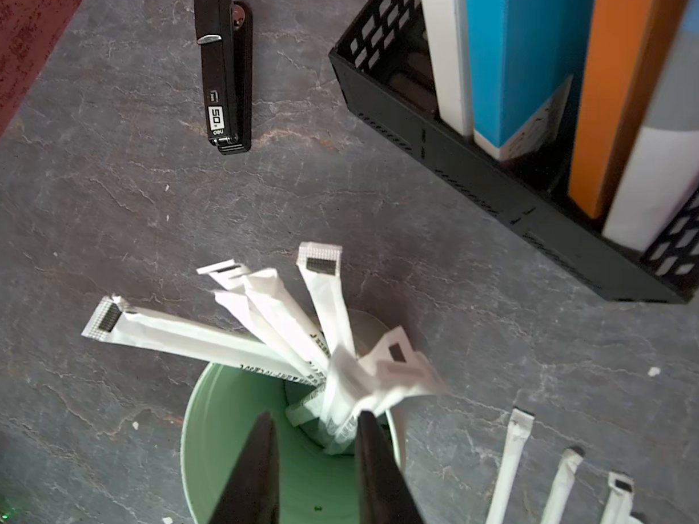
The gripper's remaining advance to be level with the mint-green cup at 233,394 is 0.090 m.
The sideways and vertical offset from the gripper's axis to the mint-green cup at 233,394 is 0.050 m left and 0.092 m down.
